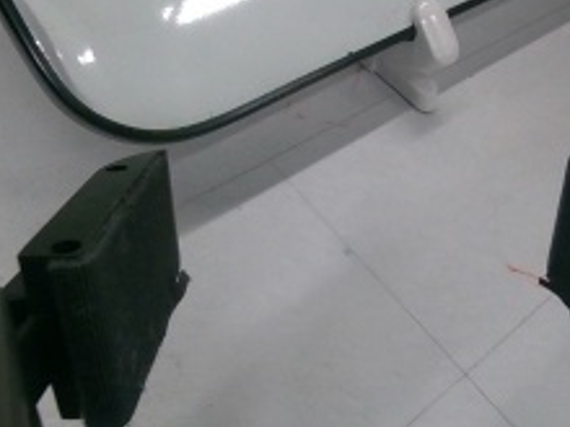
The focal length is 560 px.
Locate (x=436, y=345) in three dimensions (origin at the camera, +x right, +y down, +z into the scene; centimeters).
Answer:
(4.4, 3.8, 15.8)

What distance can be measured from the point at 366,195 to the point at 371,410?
0.072 meters

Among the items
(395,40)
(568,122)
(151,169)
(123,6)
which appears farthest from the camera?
(568,122)

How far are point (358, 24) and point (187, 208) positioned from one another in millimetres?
79

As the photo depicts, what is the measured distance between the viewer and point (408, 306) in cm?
16.5

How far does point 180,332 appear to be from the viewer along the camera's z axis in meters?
0.155

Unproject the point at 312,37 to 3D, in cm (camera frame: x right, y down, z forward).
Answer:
(0.9, -5.3, 17.1)

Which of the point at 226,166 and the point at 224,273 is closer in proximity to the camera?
the point at 224,273

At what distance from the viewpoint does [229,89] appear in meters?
0.160

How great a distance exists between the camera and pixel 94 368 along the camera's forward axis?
8.2 cm

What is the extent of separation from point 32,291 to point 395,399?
0.102 meters

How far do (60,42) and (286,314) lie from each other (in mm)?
91

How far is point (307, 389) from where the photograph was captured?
5.86 inches

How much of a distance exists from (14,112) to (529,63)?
20.1 cm

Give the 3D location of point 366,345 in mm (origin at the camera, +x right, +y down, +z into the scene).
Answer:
(23, 38, 157)

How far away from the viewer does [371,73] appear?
0.731 ft

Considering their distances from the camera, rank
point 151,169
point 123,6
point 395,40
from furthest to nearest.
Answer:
point 395,40 > point 123,6 > point 151,169

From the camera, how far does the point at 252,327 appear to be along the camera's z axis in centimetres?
15.8

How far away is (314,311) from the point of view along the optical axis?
0.162m

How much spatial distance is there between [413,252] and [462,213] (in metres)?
0.025

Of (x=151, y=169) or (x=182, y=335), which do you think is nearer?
(x=151, y=169)

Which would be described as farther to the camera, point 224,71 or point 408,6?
point 408,6

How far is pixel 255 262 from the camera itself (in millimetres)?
170
